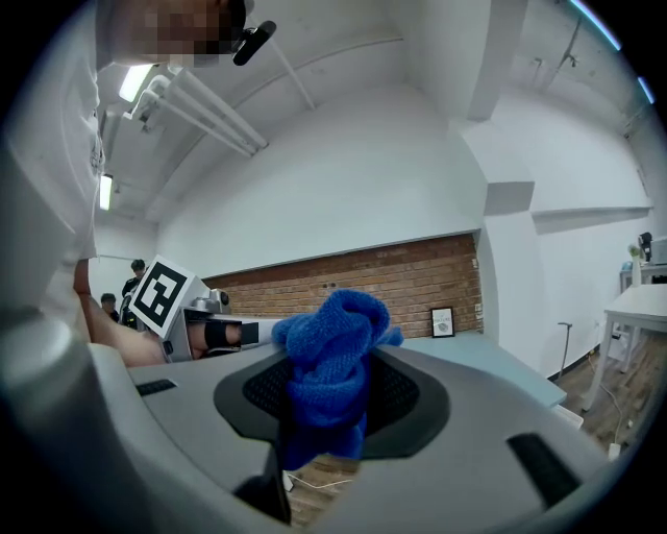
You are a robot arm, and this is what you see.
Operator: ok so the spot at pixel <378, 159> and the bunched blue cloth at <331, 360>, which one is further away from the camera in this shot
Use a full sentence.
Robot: For the spot at pixel <378, 159> versus the bunched blue cloth at <331, 360>, the deeper object is the spot at pixel <378, 159>.
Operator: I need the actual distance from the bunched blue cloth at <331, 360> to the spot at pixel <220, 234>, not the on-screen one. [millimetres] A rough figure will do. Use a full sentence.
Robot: The real-world distance between the bunched blue cloth at <331, 360> and the spot at pixel <220, 234> is approximately 1978 millimeters.
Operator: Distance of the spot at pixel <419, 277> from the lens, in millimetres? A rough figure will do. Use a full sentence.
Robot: The spot at pixel <419, 277> has a depth from the camera of 1005 millimeters.
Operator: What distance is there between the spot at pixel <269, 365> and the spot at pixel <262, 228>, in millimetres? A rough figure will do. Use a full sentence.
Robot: In the real scene, the spot at pixel <269, 365> and the spot at pixel <262, 228> are separated by 1438 millimeters, point to point.
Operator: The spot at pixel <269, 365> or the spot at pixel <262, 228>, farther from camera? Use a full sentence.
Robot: Depth comparison of the spot at pixel <269, 365> and the spot at pixel <262, 228>: the farther is the spot at pixel <262, 228>.
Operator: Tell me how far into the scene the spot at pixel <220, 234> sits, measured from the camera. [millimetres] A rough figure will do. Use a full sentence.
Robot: The distance between the camera and the spot at pixel <220, 234> comes out to 1533 millimeters.
